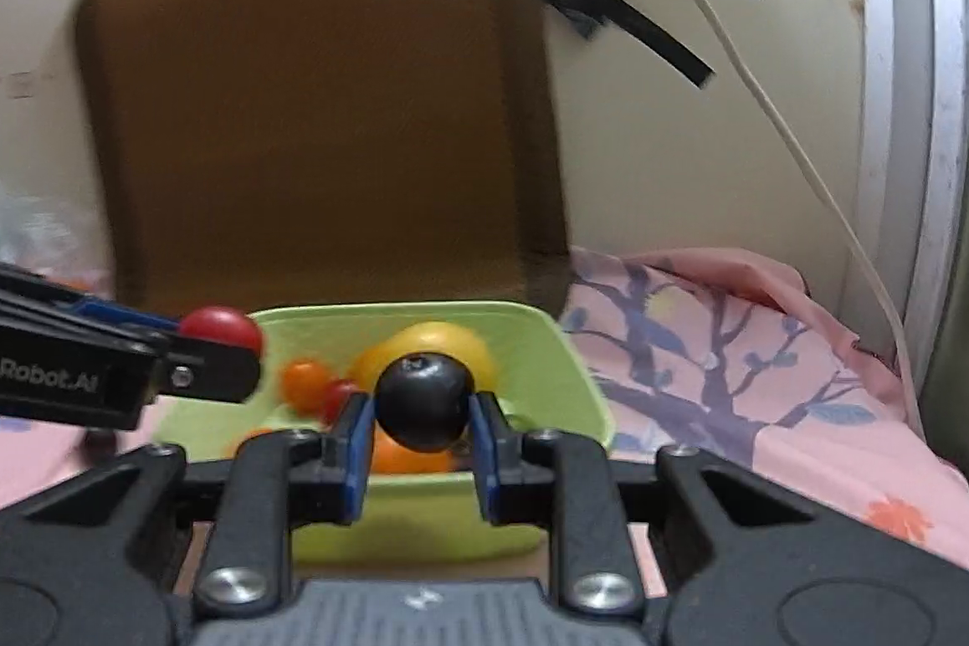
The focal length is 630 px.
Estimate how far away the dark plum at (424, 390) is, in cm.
14.5
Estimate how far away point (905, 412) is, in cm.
28.7
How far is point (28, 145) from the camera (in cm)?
50.7
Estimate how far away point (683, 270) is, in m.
0.450
